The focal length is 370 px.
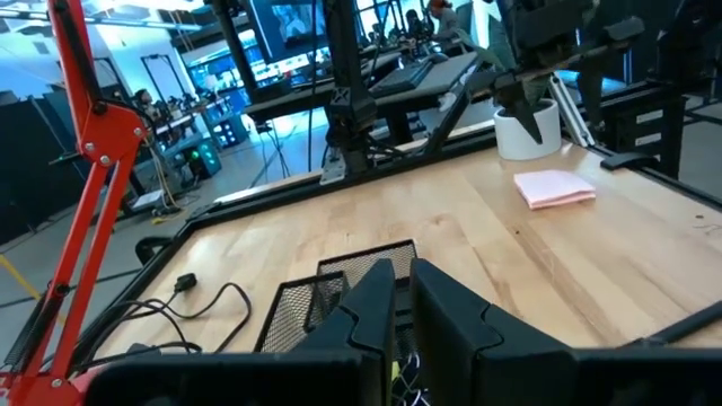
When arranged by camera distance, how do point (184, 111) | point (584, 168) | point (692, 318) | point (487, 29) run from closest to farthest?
point (692, 318) < point (584, 168) < point (487, 29) < point (184, 111)

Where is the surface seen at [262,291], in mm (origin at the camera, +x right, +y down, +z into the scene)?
(-129, 108, 465)

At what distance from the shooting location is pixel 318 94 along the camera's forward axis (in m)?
1.203

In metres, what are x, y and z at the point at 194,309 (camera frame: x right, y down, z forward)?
(-0.220, 0.134, 0.472)

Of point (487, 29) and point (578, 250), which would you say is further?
point (487, 29)

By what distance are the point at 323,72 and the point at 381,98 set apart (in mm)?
303

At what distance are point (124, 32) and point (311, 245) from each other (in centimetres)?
503.4

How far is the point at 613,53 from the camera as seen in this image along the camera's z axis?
0.376 m

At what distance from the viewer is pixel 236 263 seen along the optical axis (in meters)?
0.555

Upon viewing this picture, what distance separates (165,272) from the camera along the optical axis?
0.600m

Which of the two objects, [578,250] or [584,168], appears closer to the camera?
[578,250]

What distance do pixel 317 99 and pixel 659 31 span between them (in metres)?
0.883

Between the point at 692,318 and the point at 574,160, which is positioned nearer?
the point at 692,318

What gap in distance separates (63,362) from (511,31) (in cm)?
53.6

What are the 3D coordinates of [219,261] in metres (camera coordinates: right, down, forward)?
(-0.230, 0.087, 0.580)

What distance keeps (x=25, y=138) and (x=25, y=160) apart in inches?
10.32

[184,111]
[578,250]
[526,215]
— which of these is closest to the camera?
[578,250]

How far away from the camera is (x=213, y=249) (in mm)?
628

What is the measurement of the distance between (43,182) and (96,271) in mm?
5439

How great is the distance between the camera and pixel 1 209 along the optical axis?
13.426ft

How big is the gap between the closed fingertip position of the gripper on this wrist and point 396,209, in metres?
0.459

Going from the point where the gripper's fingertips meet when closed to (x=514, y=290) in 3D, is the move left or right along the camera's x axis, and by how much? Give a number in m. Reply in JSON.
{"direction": "right", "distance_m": 0.131}

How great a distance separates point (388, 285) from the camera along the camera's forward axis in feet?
0.276

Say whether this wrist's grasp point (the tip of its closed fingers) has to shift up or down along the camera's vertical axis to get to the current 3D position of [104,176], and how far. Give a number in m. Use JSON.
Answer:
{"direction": "up", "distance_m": 0.045}

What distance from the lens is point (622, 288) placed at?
0.306 meters

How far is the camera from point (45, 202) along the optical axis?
14.383 feet

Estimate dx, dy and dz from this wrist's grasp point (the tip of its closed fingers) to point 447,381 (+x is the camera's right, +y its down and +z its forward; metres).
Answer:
(0.007, 0.016, -0.037)
